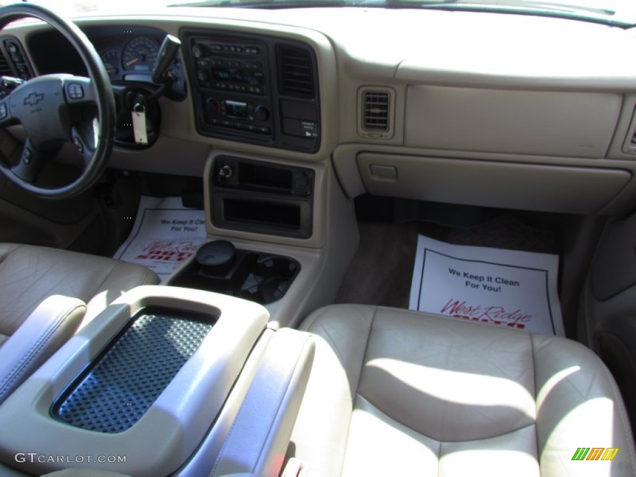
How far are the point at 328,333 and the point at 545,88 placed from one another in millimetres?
768

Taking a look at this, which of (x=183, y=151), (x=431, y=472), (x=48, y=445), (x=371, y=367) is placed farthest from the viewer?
(x=183, y=151)

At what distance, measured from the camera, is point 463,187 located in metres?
1.56

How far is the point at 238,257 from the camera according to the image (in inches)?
57.7

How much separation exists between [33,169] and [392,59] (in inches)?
39.6

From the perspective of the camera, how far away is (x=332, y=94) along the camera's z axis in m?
1.31

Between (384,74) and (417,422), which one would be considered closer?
(417,422)

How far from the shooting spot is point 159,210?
2.20 metres

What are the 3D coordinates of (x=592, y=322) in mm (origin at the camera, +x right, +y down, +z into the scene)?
(837, 256, 1511)

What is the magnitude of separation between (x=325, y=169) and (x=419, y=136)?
0.29 metres

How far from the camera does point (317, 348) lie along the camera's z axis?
3.66ft

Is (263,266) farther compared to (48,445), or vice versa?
(263,266)

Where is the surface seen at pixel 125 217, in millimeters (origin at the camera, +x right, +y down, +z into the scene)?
(-867, -94, 2236)

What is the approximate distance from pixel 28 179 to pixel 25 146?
0.09 metres

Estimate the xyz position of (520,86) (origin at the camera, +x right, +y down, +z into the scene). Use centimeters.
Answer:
(48, -36, 118)

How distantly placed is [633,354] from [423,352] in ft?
1.83

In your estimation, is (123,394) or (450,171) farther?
(450,171)

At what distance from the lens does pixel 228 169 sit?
1.56m

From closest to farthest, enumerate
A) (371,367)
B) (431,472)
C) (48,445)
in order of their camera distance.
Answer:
1. (48,445)
2. (431,472)
3. (371,367)

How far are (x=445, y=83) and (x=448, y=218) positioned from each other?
0.78 metres

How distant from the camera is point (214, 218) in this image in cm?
159

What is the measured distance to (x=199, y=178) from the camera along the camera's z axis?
83.7 inches

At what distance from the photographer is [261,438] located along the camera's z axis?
2.28 ft
